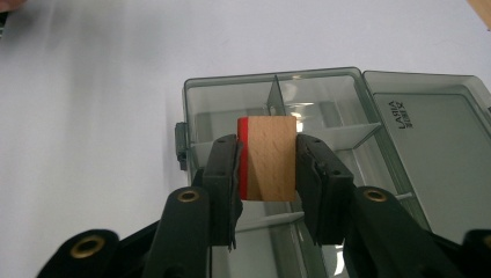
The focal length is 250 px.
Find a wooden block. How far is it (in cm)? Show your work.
Location: (266, 158)
Opposite edges: (267, 116), (267, 200)
Apparent size = 200 - 116 = 84 px
True size: about 3.0 cm
Distance from the camera = focal length * true size / apparent size = 250 * 3.0 / 84 = 8.9 cm
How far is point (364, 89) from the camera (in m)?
0.183
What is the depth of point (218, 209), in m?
0.072
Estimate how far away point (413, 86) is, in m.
0.218
